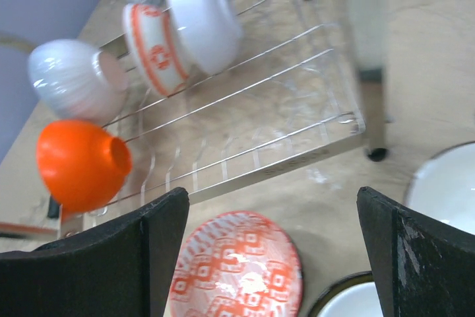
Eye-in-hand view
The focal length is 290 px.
What forward advance puts the fingertips level with the plain white bowl at (203, 18)?
a: 0.223 m b: 0.777 m c: 0.416 m
a
Camera view: the plain white bowl at (203, 18) left or right of the gripper?
a: right b: left
b
